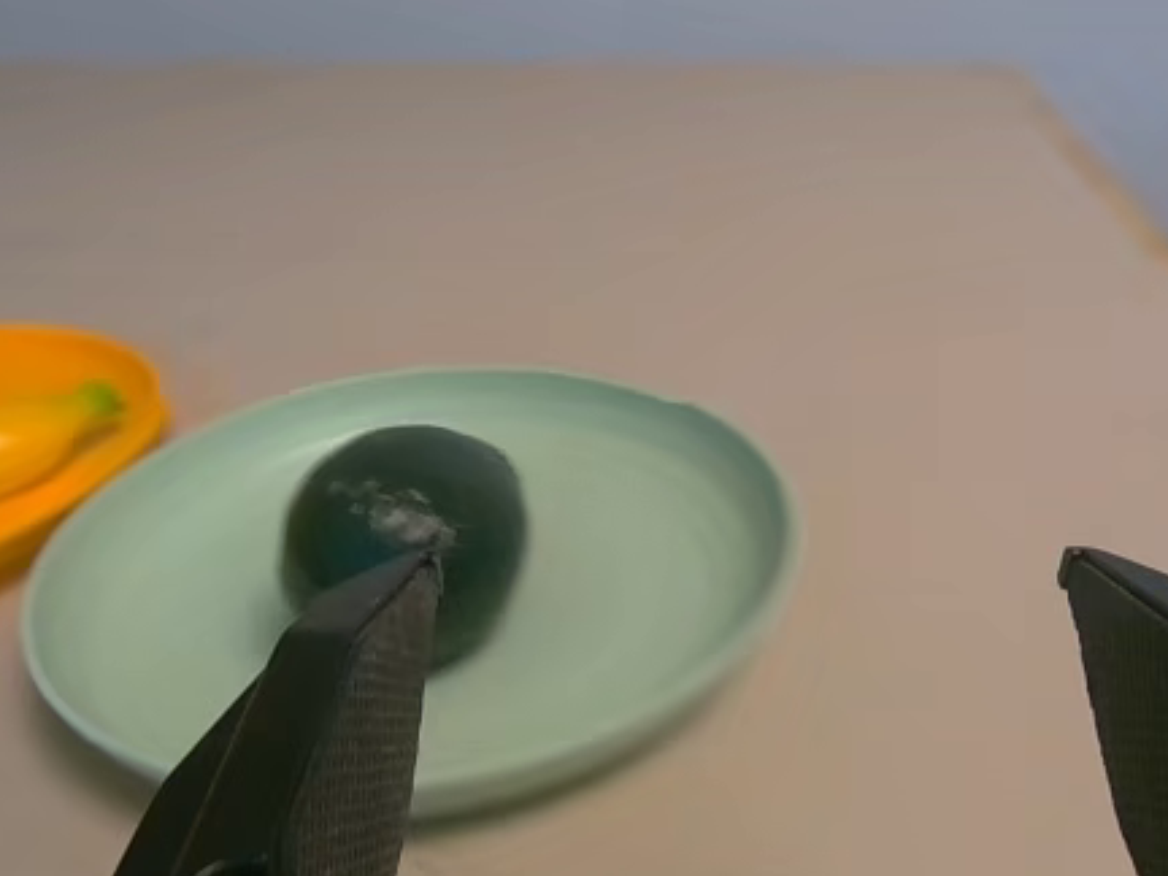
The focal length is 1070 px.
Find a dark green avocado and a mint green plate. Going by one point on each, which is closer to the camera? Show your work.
Dark green avocado: pixel (404, 490), depth ≈ 24.1 cm
Mint green plate: pixel (663, 525), depth ≈ 30.5 cm
Comparison: 24.1 < 30.5
Closer to the camera: dark green avocado
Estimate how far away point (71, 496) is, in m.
0.31
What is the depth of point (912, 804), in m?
0.23
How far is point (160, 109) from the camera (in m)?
0.76
